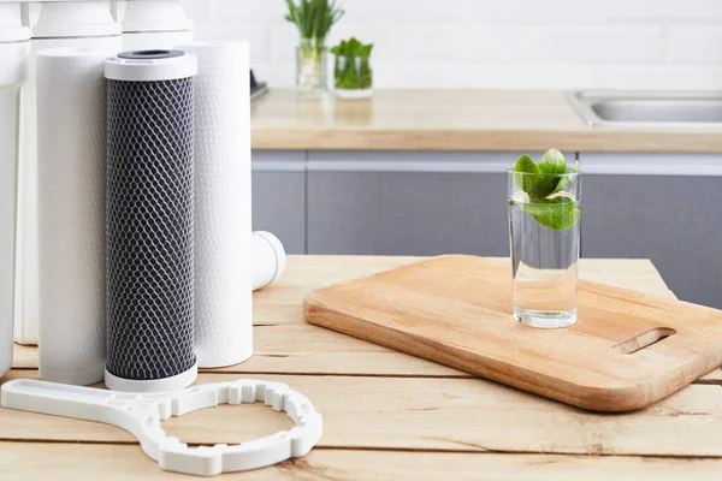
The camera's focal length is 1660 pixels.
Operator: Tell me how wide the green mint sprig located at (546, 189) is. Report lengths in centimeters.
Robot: Roughly 5.6 cm.
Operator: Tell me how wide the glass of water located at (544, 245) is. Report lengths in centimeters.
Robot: Roughly 5.7 cm.
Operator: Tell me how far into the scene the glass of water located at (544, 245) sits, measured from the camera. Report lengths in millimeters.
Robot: Roughly 1402 mm.
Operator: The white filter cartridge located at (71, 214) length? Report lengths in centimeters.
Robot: Roughly 25.7 cm.
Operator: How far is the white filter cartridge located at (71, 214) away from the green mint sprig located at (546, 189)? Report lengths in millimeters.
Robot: Roughly 391 mm.
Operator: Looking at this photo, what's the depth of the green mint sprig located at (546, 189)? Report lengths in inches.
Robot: Roughly 54.2 in.
